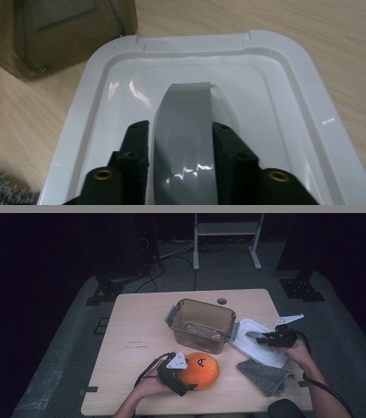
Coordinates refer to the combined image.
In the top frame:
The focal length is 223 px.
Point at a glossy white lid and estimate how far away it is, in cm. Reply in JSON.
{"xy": [298, 127], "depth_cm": 14.2}
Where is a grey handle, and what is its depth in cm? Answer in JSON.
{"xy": [184, 153], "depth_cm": 8.3}
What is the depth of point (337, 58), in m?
0.167
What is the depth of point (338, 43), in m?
0.174
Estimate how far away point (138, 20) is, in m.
0.225
